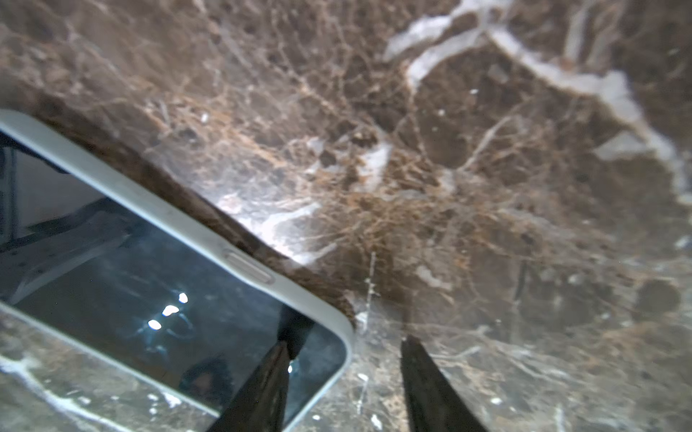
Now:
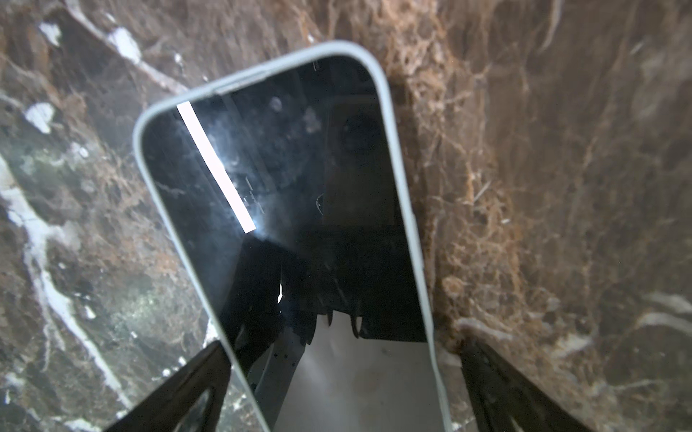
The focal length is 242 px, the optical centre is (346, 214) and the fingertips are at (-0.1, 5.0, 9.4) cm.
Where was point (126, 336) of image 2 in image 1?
[112, 401]
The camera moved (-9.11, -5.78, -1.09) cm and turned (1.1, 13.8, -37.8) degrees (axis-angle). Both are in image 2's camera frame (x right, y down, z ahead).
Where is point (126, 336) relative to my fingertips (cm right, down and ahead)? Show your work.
Match in image 1: (112, 401)
Lens distortion: small
With the camera's turn undone = (112, 401) rotated by (-1.1, -13.8, 37.8) degrees = (-156, 201)
Parallax in x = -156 - 126 = -282 px
Pixels from centre = -156 - 346 = -502 px
Depth = (focal length * move right - pixels from centre * move ahead) / parallax = (242 * (-9.11) - (-502) * (-1.09)) / (-282) = (-2204.62 - 547.18) / (-282) = -2751.8 / (-282) = 9.8 cm
Right of the camera ~ -8.9 cm
Down from the camera ~ 4.6 cm
From the fingertips = (right, down, depth) - fingertips = (-8.9, 4.6, 9.8) - (-0.1, 5.0, 9.4) = (-8.8, -0.4, 0.4) cm
If I closed now, would that point be between the fingertips? no
